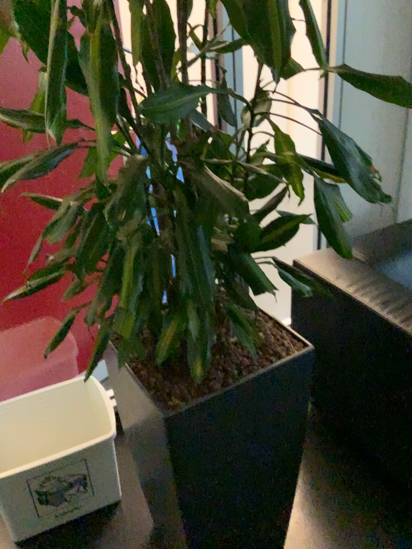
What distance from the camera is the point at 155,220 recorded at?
3.38 ft

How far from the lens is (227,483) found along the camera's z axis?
1293mm

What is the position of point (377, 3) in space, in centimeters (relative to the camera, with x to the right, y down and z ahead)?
(64, -101, 187)

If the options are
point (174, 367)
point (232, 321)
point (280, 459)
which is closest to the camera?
point (232, 321)

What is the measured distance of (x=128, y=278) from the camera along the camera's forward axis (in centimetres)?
86

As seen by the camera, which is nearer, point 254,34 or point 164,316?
point 254,34

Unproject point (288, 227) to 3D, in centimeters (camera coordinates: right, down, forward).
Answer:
(17, -10, 104)

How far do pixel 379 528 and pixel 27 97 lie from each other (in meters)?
1.59

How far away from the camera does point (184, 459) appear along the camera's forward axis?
113 centimetres

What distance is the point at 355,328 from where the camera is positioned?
1.58 meters

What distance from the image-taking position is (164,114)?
82 cm

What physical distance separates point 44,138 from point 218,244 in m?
0.83

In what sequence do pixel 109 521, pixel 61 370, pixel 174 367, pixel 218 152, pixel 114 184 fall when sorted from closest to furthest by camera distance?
pixel 114 184
pixel 218 152
pixel 174 367
pixel 109 521
pixel 61 370

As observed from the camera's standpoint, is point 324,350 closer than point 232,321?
No

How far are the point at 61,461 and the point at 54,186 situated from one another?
2.84 feet

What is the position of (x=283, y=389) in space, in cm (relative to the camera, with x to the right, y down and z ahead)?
(18, 27, 121)

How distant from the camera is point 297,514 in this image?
1.64m

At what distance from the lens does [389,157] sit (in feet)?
7.27

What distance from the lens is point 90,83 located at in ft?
2.35

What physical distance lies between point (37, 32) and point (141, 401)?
2.57 feet

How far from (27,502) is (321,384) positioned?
40.8 inches

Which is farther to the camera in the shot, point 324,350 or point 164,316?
point 324,350

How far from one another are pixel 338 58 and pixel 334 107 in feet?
0.65
